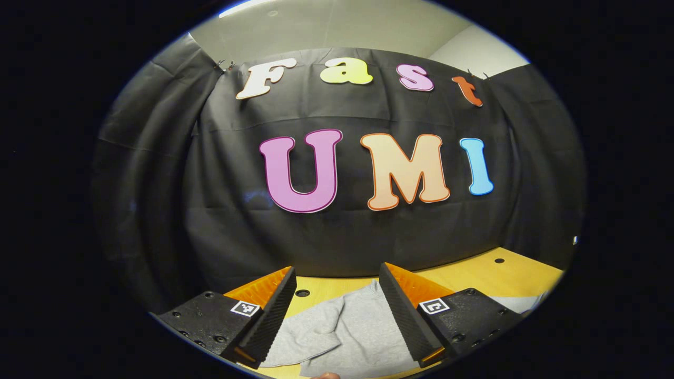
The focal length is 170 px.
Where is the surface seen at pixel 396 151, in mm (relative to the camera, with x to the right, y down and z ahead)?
(217, -165, 566)

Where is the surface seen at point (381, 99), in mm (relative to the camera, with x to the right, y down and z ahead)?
(188, -442, 589)

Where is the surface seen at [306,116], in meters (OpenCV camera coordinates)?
(-0.119, -0.337, 0.595)

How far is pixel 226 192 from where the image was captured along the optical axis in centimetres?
57.7

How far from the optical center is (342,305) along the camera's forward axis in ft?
1.31

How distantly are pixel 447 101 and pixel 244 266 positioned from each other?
1261 millimetres

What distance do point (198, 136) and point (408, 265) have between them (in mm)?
1121

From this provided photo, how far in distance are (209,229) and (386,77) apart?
1106mm

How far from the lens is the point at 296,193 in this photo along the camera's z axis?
579 mm

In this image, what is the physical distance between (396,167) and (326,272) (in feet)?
1.71

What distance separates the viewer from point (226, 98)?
57.7 centimetres

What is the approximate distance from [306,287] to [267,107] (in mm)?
828

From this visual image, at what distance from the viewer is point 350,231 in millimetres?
577

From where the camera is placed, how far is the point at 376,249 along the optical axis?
584 millimetres

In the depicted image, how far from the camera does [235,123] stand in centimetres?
58.6

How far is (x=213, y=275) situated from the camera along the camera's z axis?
1.733ft

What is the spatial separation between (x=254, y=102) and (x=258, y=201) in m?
0.50

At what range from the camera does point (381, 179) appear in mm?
565
